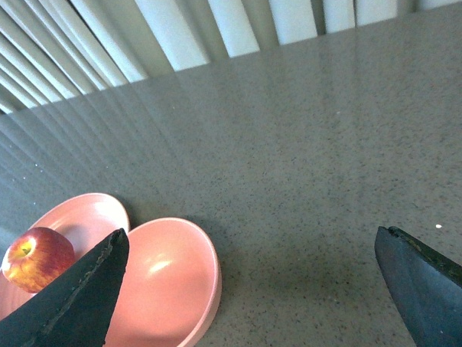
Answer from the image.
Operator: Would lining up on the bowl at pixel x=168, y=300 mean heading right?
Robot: No
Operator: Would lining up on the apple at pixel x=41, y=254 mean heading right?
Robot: No
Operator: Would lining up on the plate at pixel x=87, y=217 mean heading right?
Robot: No
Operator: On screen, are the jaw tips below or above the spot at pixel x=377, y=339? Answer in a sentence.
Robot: In the picture, the jaw tips are above the spot at pixel x=377, y=339.
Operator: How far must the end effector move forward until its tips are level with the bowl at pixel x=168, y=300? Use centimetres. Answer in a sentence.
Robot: Looking down the gripper's axis, the fingertips are behind the bowl at pixel x=168, y=300 by 12.9 centimetres.
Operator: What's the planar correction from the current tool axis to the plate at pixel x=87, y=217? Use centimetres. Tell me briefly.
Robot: Move 20.2 centimetres left and 22.1 centimetres down.
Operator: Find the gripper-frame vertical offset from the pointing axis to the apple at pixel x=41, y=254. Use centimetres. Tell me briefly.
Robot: It's 19.1 centimetres down in the gripper's frame.
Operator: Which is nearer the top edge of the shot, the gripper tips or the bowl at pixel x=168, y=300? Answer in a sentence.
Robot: The gripper tips are nearer the top of the shot than the bowl at pixel x=168, y=300.
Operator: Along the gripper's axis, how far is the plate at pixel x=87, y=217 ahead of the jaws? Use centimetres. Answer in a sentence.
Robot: Projected onto the approach axis, the distance from the fingertips to the plate at pixel x=87, y=217 comes to 27.6 centimetres.
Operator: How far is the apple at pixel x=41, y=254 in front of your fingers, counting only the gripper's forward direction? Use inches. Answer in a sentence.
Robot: The forward offset of the apple at pixel x=41, y=254 from the gripper's fingertips along the approach axis is 6.8 inches.
